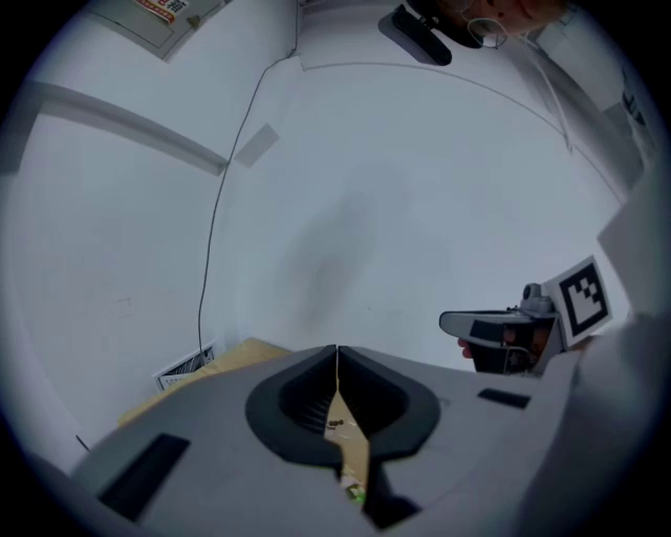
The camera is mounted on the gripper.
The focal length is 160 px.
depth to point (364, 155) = 50.2 cm.
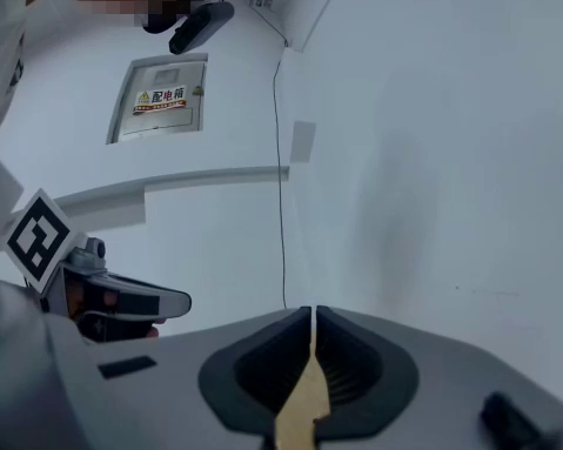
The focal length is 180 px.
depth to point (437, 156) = 26.6 cm.
